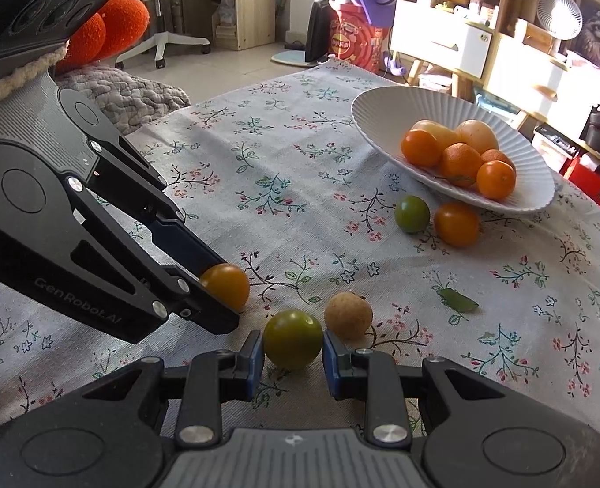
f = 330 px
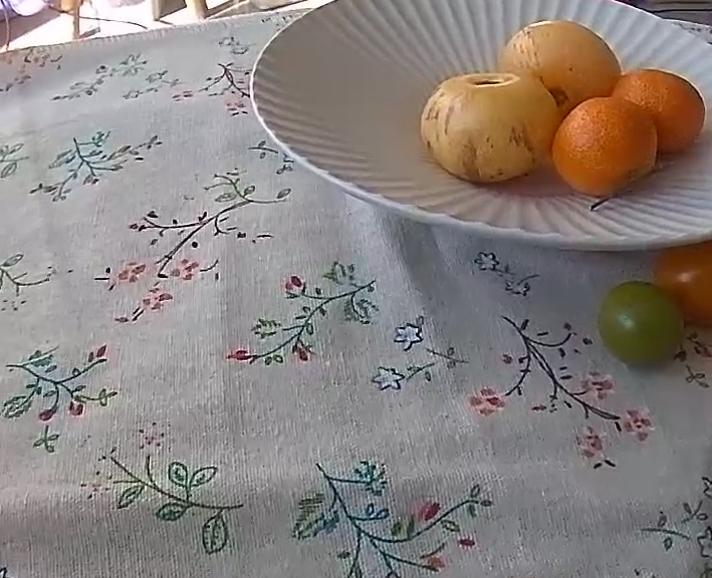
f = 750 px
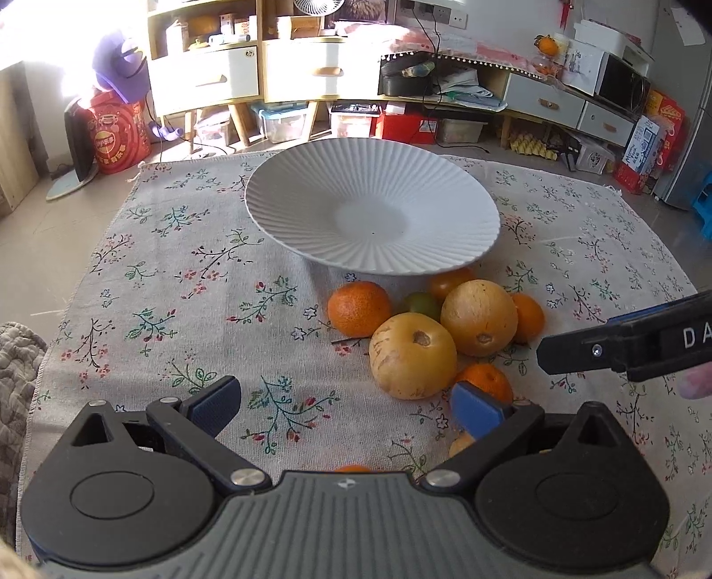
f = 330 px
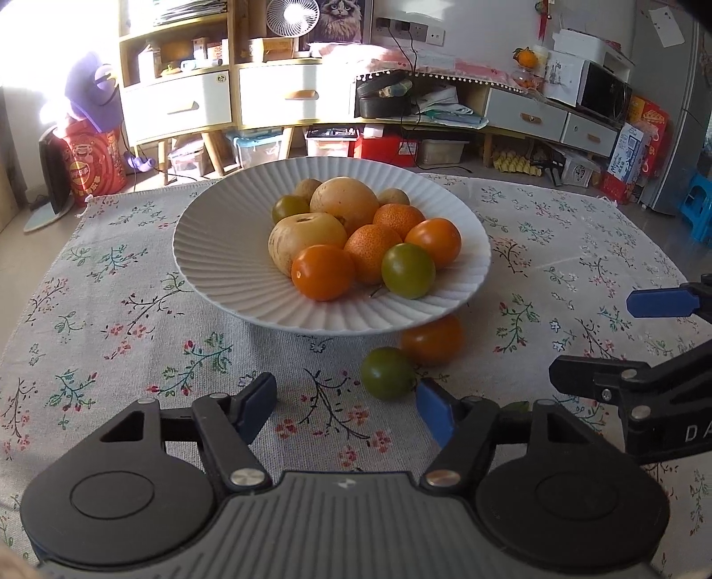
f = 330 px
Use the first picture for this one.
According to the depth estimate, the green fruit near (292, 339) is 13.2 cm from the camera.
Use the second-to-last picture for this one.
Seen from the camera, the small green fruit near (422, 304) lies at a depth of 20.8 cm.
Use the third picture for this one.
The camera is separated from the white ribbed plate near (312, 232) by 24.7 cm.
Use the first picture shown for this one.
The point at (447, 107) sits 33.1 cm from the camera.
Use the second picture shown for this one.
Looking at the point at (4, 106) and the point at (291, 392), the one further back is the point at (4, 106).
